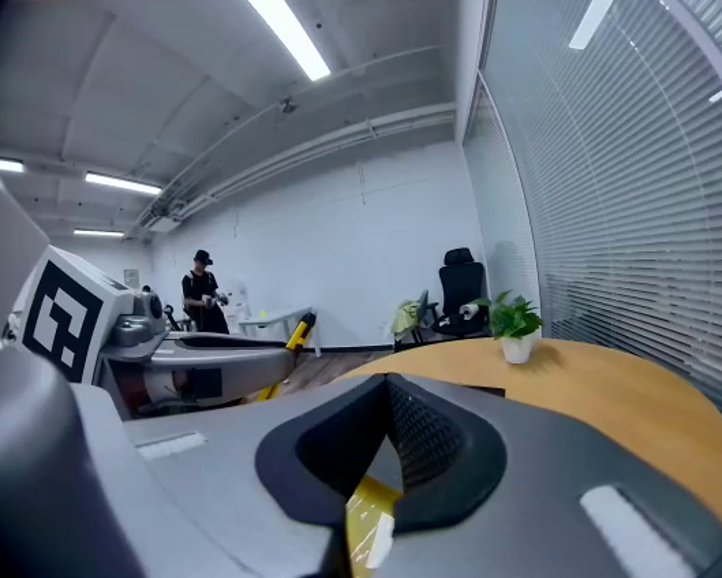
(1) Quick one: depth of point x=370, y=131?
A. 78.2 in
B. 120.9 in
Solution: A
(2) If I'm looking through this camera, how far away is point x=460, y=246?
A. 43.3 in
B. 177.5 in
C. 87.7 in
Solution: C
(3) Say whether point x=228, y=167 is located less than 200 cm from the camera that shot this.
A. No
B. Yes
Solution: A
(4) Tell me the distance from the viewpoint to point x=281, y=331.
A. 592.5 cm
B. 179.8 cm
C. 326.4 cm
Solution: C
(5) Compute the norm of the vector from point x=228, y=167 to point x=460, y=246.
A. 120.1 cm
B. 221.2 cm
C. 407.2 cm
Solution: C
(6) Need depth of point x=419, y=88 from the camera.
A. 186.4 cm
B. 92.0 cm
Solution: A
